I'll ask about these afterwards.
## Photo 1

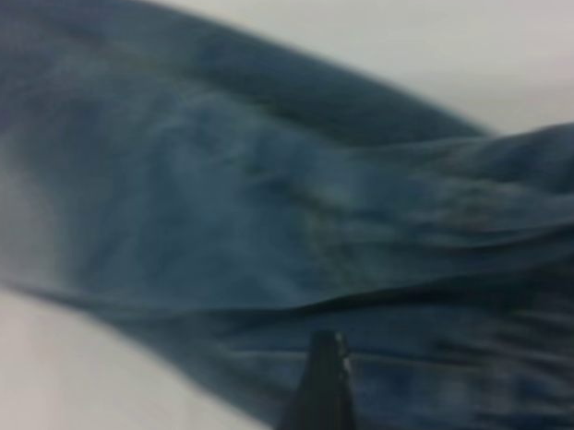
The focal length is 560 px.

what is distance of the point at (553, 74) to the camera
Its depth is about 8.5 inches.
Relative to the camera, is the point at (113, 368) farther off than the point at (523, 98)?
yes
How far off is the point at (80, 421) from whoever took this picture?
Roughly 11.0 inches from the viewpoint.
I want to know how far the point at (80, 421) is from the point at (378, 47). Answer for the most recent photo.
approx 9.0 inches
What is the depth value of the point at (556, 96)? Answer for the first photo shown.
That's 8.4 inches.
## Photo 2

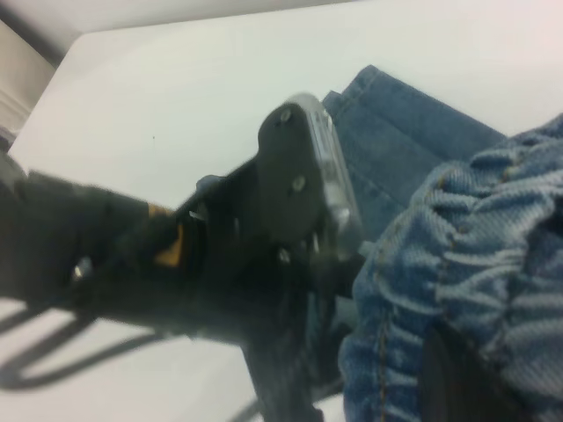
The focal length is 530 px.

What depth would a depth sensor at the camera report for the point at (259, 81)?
I'd estimate 20.9 inches.
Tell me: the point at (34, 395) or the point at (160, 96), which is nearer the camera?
The point at (34, 395), it seems.
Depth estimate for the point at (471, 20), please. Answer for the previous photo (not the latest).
About 9.3 inches from the camera.
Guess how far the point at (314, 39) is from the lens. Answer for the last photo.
20.1 inches from the camera.
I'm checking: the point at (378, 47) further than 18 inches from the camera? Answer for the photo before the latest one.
no
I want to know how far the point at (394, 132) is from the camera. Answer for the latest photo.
Its depth is about 15.4 inches.
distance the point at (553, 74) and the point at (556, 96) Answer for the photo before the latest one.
Roughly 0.3 inches.
